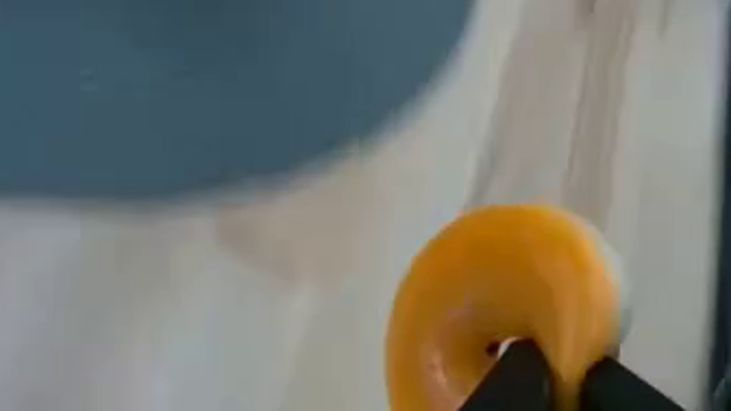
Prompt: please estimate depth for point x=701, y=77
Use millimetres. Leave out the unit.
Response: 416

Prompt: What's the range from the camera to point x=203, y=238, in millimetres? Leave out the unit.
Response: 275

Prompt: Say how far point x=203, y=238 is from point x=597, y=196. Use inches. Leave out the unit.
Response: 7.5

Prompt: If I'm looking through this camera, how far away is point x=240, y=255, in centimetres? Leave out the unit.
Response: 27.6

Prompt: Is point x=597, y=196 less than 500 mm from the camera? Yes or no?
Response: yes

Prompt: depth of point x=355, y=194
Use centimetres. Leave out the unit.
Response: 30.2

